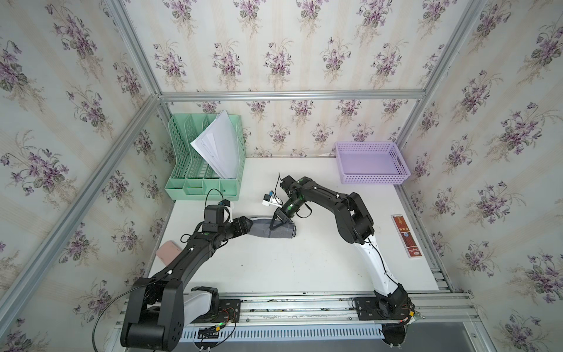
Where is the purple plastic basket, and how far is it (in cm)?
(359, 162), 123.5 cm
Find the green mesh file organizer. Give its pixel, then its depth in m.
(196, 177), 1.126 m
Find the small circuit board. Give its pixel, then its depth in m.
(210, 332), 0.728 m
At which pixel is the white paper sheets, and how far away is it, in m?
(216, 143), 0.970 m
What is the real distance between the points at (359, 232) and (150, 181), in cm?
87.8
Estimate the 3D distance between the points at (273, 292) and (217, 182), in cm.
53.9
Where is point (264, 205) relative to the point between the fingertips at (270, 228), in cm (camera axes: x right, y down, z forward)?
-2.7, -10.0, -0.6
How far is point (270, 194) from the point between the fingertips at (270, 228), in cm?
14.4
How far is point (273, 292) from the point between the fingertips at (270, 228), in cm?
23.7
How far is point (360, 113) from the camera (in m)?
1.07
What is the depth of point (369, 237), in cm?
63.4
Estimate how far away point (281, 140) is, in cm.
119.9
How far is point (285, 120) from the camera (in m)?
1.10
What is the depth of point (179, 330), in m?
0.43
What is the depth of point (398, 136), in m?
1.17
